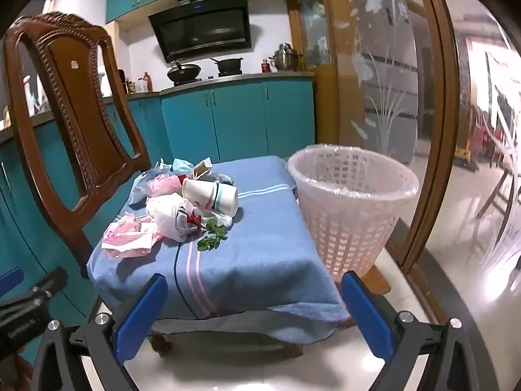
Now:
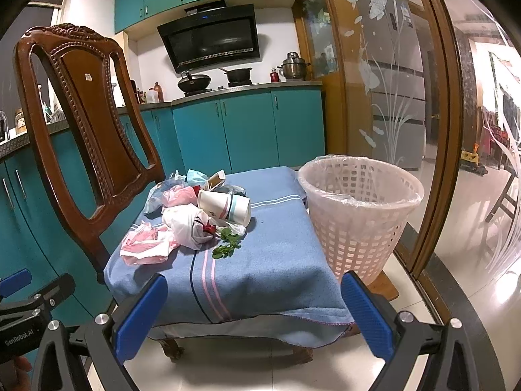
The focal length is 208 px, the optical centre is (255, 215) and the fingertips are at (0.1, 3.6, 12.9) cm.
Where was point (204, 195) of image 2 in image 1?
[189, 183]
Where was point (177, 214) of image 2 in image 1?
[161, 204]
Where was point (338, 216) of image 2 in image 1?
[330, 206]
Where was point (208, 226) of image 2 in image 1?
[192, 216]
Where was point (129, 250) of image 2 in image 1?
[111, 242]
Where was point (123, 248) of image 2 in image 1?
[105, 240]
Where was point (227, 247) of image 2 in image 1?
[213, 239]
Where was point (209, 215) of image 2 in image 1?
[194, 205]
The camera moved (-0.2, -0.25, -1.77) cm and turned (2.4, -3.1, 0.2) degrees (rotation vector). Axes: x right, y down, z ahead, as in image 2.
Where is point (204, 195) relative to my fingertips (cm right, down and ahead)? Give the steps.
In image 1: (189, 183)
Lens distortion: small
With the camera's turn undone = (189, 183) rotated by (-2.4, 3.1, -0.2) degrees = (201, 192)
Parallax in x = 201 - 204 = -3 px, too small to triangulate
Depth by eye ~ 34.8 cm
Right of the camera ~ -8.7 cm
Down from the camera ~ -3.4 cm
Offset = (right, down, depth) - fingertips = (-8.7, -3.4, 34.8) - (0.1, 3.6, 12.9) = (-8.8, -7.0, 21.9) cm
Would closing now pinch that exact spot? no
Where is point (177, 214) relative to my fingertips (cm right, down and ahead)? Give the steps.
In image 1: (161, 204)
Lens distortion: small
With the camera's turn undone = (161, 204) rotated by (-2.4, 3.1, -0.2) degrees = (174, 213)
Parallax in x = 174 - 177 = -3 px, too small to triangulate
Depth by eye ~ 32.4 cm
Right of the camera ~ -12.7 cm
Down from the camera ~ -0.1 cm
Offset = (right, down, depth) - fingertips = (-12.7, -0.1, 32.4) - (0.1, 3.6, 12.9) = (-12.8, -3.7, 19.5) cm
Would closing now pinch that exact spot? no
